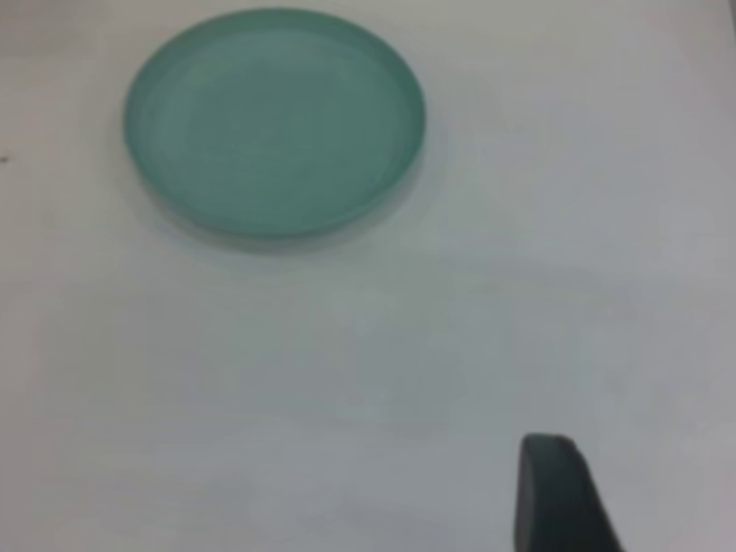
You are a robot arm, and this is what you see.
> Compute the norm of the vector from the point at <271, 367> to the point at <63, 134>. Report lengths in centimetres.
Around 23 centimeters.
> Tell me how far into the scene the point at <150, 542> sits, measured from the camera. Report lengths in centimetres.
Around 41 centimeters.
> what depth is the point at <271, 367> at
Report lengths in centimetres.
Around 47 centimeters.
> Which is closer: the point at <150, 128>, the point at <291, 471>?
The point at <291, 471>.
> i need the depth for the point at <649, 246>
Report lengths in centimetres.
Around 53 centimeters.
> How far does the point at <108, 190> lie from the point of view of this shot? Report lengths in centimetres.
Around 53 centimeters.
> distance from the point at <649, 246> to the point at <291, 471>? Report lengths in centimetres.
Around 28 centimeters.
